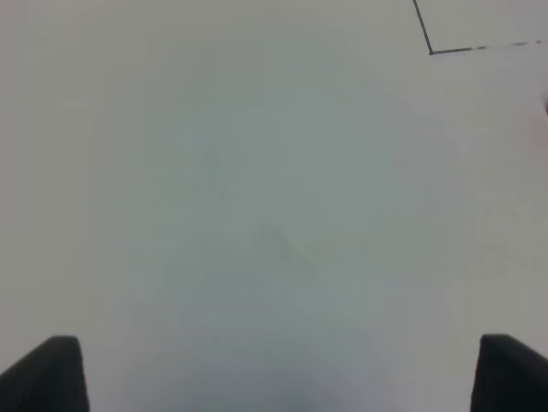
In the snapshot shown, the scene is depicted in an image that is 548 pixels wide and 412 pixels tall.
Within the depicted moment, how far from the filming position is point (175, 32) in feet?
1.646

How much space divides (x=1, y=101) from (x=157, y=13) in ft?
0.506

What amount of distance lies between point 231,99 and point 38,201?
0.563 feet

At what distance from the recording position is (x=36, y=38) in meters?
0.499

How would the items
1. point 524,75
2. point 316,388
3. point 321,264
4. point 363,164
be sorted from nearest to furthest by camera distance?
point 316,388
point 321,264
point 363,164
point 524,75

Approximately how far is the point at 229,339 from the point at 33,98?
0.861ft

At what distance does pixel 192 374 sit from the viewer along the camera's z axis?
373 millimetres

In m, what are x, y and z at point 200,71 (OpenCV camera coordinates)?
(-0.063, -0.115, 0.483)

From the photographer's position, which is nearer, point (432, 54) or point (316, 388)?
point (316, 388)

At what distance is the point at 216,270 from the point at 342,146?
5.56 inches

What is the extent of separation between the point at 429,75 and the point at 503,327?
0.215 metres

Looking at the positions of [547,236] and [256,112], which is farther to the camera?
[256,112]

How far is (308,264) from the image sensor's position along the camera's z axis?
1.335 ft

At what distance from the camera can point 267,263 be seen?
40.7cm

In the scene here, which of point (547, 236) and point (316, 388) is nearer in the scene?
point (316, 388)

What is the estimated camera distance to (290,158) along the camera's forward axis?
44.5 centimetres

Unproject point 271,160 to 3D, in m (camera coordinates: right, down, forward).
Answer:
(-0.002, -0.036, 0.445)

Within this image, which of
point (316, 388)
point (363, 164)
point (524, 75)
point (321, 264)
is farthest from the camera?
point (524, 75)

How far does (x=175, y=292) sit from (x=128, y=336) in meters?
0.042

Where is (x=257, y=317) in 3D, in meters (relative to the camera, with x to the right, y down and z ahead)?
(-0.012, 0.077, 0.390)

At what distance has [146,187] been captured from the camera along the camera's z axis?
1.426ft

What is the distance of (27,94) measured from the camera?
47.3 centimetres

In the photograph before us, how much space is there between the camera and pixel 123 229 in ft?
1.375
